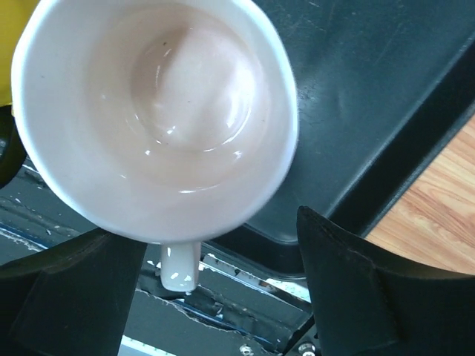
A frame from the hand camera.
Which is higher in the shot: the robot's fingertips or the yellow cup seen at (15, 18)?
The yellow cup seen at (15, 18) is higher in the shot.
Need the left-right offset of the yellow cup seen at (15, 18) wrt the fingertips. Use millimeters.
Best guess: 74 millimeters left.
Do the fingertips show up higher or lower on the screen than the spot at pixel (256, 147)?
In the picture, the fingertips appear lower than the spot at pixel (256, 147).
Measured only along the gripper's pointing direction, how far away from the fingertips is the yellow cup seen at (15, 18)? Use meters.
Around 0.030 meters forward.
